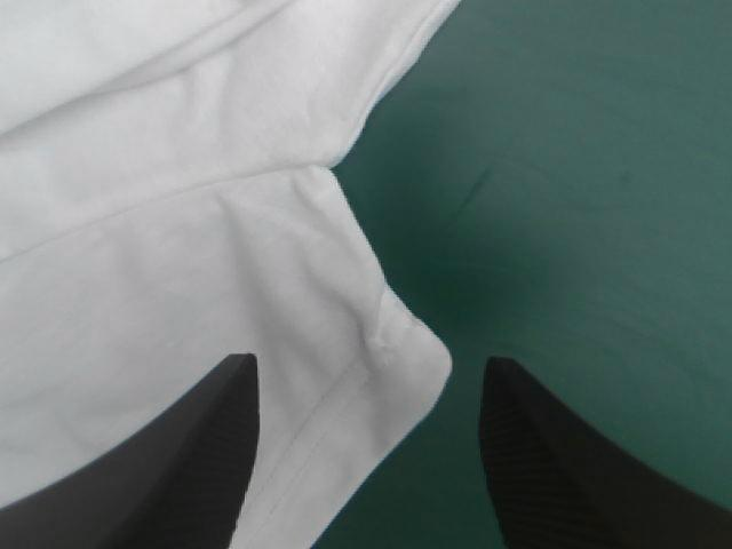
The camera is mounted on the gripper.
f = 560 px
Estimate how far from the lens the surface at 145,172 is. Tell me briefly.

Somewhere near 14.6 centimetres.

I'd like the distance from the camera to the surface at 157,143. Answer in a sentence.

It's about 14.6 centimetres away.

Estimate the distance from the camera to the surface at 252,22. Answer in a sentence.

It's roughly 13.9 centimetres from the lens.

